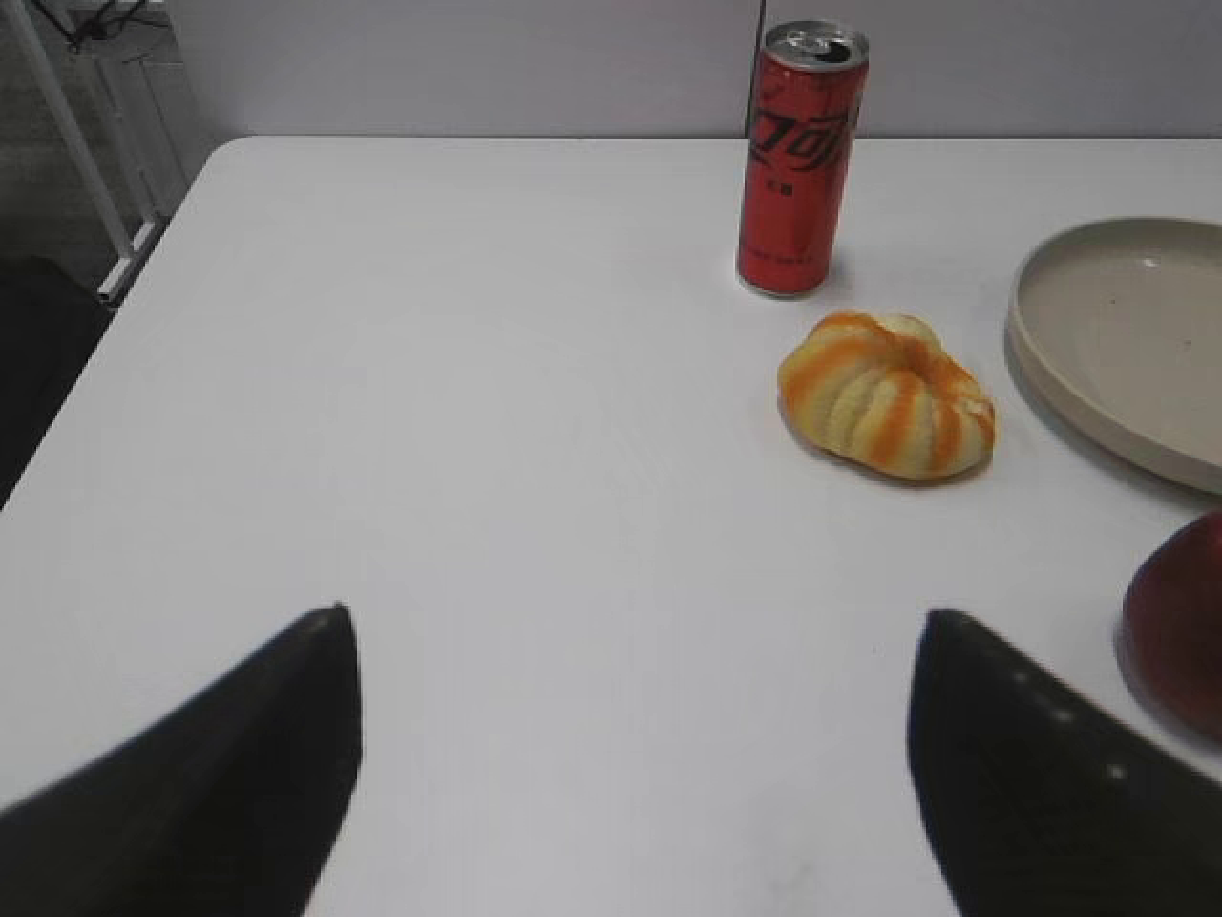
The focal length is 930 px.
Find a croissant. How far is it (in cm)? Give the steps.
Location: (871, 390)
Opposite edges: (792, 352), (994, 434)
Apparent size = sqrt((994 - 792)^2 + (434 - 352)^2) = 218 px
Real size: about 10.2 cm
Depth = focal length * real size / apparent size = 930 * 10.2 / 218 = 43.5 cm
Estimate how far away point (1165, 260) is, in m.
0.569
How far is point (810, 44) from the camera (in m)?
0.484
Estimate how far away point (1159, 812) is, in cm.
7.4
